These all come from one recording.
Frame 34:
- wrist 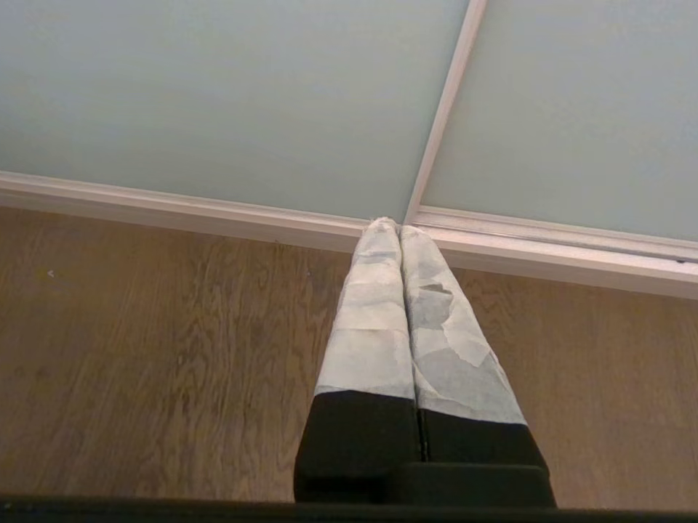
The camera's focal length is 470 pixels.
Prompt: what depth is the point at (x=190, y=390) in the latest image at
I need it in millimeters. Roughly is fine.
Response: 663 millimetres

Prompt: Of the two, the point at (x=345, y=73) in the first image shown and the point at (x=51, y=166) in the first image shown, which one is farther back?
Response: the point at (x=51, y=166) in the first image shown

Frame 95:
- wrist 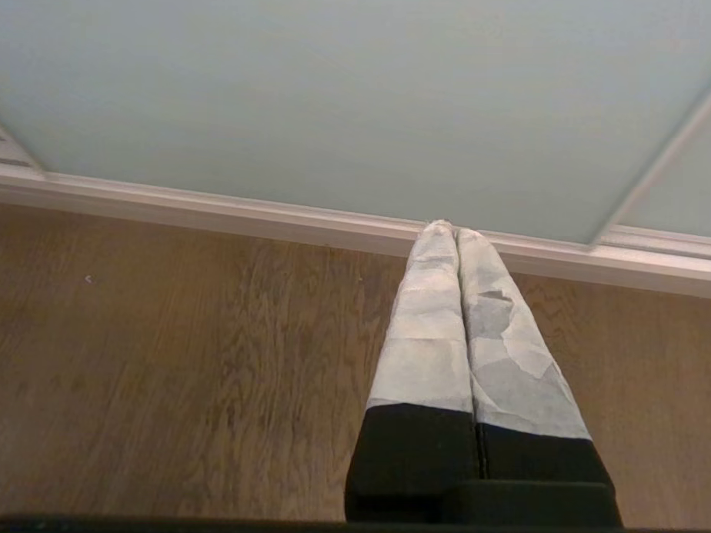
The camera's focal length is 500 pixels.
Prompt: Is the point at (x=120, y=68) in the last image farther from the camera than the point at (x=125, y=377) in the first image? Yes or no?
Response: no

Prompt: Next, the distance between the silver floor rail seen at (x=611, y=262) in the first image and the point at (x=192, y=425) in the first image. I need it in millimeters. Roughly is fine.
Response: 659 millimetres

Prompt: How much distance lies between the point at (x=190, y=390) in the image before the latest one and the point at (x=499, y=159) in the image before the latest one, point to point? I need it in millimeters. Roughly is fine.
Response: 517 millimetres

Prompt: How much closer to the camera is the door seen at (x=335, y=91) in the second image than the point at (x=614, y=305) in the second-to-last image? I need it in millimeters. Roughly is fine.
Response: 259 millimetres

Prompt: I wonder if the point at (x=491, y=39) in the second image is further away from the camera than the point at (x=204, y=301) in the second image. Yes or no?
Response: no

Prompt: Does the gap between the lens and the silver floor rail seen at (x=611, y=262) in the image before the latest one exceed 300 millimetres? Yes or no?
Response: yes

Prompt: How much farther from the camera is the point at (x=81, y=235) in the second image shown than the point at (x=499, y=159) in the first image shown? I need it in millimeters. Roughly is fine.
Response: 250 millimetres

